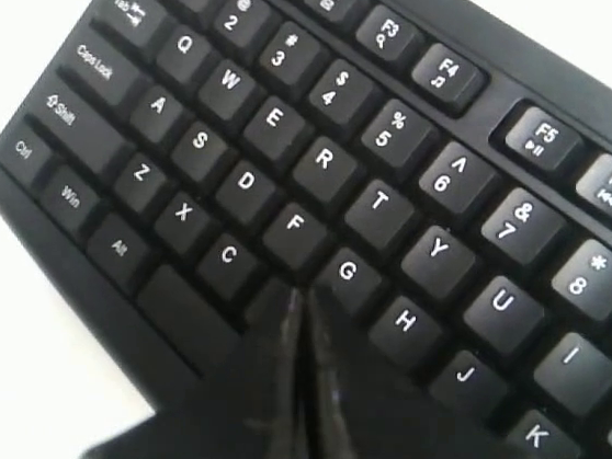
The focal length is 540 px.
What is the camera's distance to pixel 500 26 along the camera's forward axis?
0.139 metres

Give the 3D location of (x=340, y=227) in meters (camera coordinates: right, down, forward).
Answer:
(0.009, -0.001, 0.147)

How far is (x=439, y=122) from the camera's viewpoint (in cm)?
14.3

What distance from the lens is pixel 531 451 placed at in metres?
0.129

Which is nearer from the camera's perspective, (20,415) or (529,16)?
(529,16)

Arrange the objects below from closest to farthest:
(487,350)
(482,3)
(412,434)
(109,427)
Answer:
1. (412,434)
2. (487,350)
3. (482,3)
4. (109,427)

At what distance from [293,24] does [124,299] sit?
97 mm

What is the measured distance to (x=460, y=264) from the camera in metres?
0.136

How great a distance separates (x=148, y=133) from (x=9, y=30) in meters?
0.086

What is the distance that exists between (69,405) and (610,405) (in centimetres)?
16.1

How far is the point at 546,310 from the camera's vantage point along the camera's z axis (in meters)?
0.130

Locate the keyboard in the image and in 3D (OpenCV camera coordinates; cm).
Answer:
[325, 160], at (0.5, -1.9, 14.7)

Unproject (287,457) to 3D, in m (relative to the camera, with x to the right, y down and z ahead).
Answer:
(-0.002, 0.023, 0.056)

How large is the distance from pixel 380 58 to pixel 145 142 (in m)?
0.076

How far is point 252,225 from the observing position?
0.503 ft

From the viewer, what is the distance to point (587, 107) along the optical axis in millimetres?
133

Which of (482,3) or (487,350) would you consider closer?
(487,350)

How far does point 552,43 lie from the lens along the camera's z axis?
0.149 metres
